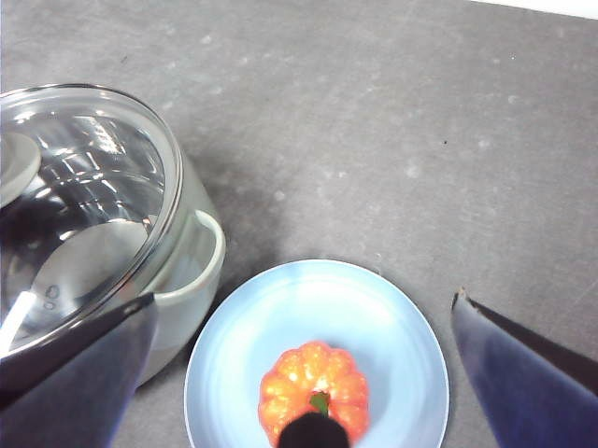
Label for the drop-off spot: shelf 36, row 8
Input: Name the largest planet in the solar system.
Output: Jupiter
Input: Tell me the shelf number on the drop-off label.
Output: Shelf 36
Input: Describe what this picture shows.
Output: A small orange pumpkin sits on a light blue plate beside a pot with a clear lid on a grey surface, with blurred gripper fingers at the edges.
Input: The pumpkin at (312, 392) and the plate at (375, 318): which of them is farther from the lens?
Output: Looks like the plate.
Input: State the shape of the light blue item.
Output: It is round.
